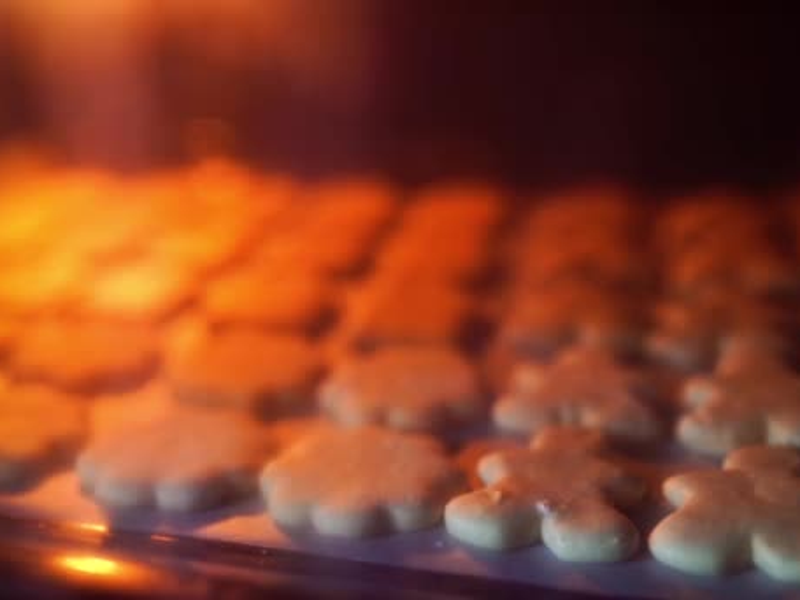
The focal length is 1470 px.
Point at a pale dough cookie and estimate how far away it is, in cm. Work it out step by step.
Position in the image: (360, 483)
Opposite edges: (262, 486), (462, 478)
Span in pixels = √((462 − 262)² + (486 − 478)²) = 200 px
Physical span ≈ 5.9 cm
Depth = focal length × physical span ÷ span in pixels = 1470 × 5.9 ÷ 200 = 43.4 cm
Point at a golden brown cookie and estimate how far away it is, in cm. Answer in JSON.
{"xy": [757, 520], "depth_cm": 40.3}
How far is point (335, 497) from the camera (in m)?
0.422
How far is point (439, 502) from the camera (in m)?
0.424
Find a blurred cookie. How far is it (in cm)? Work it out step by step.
Position in the image: (176, 460)
Opposite edges: (78, 474), (272, 448)
Span in pixels = √((272 − 78)² + (474 − 448)²) = 196 px
Physical span ≈ 5.9 cm
Depth = focal length × physical span ÷ span in pixels = 1470 × 5.9 ÷ 196 = 44.2 cm
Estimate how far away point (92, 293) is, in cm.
57.6
